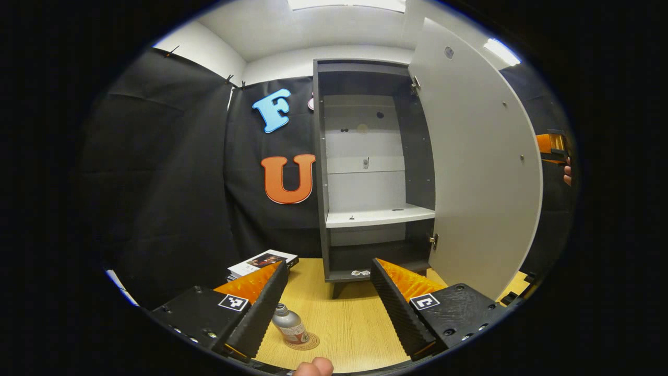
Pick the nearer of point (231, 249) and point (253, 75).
point (231, 249)

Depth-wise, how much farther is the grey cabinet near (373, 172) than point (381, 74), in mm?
227

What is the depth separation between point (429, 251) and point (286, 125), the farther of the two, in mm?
473

